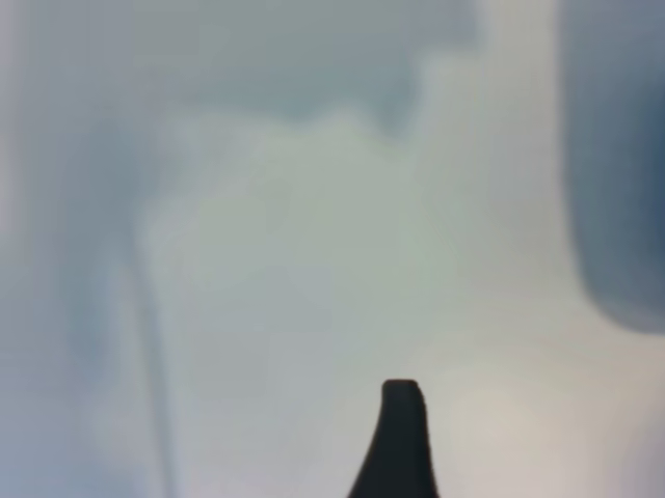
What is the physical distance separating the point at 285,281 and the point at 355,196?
0.051 meters

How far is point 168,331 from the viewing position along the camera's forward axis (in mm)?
249

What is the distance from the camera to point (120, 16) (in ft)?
0.738

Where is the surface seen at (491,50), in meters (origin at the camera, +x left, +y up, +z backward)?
(-0.065, 0.079, -0.229)

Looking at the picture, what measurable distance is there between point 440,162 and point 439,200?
0.017 meters

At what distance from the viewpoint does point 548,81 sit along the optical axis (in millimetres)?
232

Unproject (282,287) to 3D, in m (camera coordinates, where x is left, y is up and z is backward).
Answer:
(0.026, -0.024, -0.246)

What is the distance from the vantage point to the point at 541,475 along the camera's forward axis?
0.868 ft

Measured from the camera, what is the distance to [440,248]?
244mm

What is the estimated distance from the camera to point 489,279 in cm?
24.7

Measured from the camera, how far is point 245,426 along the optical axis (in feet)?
0.848

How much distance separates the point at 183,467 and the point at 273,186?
0.474 feet

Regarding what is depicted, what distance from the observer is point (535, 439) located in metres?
0.261

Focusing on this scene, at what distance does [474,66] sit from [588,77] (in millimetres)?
50

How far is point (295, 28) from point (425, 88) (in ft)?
0.199

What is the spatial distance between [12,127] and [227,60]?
0.313ft

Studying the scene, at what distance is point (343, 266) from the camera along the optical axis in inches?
9.62

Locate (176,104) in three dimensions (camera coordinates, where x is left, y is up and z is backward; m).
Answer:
(0.071, 0.057, -0.235)
